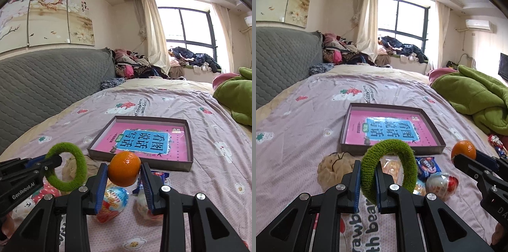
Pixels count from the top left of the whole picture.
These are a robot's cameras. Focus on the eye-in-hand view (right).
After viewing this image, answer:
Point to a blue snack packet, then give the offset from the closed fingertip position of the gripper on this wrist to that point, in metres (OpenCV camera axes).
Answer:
(428, 167), offset (0.123, 0.051, 0.123)

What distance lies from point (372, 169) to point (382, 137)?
9.99 inches

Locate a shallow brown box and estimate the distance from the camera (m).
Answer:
(442, 148), 0.325 m

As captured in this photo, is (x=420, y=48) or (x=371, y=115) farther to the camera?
(x=420, y=48)

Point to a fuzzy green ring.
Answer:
(390, 149)

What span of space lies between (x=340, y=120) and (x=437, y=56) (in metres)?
2.95

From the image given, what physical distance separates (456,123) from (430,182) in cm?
41.8

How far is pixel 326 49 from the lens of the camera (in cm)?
143.1

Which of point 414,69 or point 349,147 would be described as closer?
point 349,147

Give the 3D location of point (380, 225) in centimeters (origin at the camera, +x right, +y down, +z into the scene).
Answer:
(0.2, 16.5, 14.9)

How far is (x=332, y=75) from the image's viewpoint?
84.2 centimetres

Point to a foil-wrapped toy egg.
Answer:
(442,184)

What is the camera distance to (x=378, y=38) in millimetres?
2420

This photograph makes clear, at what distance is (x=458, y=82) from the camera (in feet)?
2.15

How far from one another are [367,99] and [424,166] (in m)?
0.41

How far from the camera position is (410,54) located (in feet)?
8.20

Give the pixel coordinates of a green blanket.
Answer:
(486, 104)

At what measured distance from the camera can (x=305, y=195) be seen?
5.7 cm

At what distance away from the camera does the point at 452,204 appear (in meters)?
0.19

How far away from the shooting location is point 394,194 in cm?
7.2

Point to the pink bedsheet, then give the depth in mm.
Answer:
(293, 125), 325 mm

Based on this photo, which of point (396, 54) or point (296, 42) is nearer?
point (296, 42)

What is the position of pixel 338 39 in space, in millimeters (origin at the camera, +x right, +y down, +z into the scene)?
(-708, -1558, 1615)
